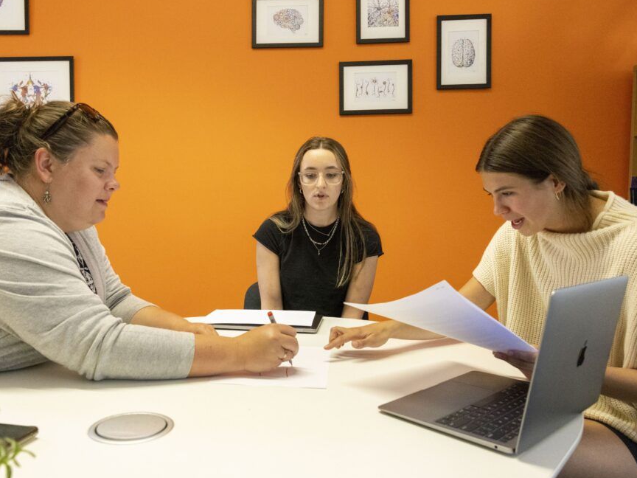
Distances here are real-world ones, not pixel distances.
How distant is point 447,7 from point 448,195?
3.15 ft

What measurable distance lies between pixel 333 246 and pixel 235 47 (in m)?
1.29

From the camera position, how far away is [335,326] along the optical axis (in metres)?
1.48

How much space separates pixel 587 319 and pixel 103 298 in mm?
1148

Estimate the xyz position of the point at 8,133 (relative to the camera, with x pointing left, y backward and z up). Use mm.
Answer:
(699, -1137, 238)

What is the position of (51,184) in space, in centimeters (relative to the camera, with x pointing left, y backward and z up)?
(60, -113, 12)

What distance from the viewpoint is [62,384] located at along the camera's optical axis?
3.17 feet

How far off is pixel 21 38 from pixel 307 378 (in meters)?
2.66

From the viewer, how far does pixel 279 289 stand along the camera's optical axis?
6.92 ft

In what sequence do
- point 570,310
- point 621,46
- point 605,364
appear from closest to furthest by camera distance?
point 570,310 < point 605,364 < point 621,46

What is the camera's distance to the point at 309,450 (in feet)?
2.40

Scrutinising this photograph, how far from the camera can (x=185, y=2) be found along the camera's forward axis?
2692 millimetres

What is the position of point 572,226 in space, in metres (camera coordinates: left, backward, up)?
(-0.64, -1.31, 0.03)

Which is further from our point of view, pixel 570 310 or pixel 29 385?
pixel 29 385

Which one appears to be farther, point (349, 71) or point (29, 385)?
point (349, 71)

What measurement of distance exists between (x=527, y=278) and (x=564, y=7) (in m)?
1.85

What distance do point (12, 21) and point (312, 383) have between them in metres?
2.72

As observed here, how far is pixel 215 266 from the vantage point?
2.78 metres

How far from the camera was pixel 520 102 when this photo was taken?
2.65 m

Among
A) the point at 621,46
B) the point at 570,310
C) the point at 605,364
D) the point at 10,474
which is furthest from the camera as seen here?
the point at 621,46

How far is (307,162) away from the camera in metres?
2.10

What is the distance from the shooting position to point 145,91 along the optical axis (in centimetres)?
273

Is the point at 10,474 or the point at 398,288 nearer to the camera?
the point at 10,474
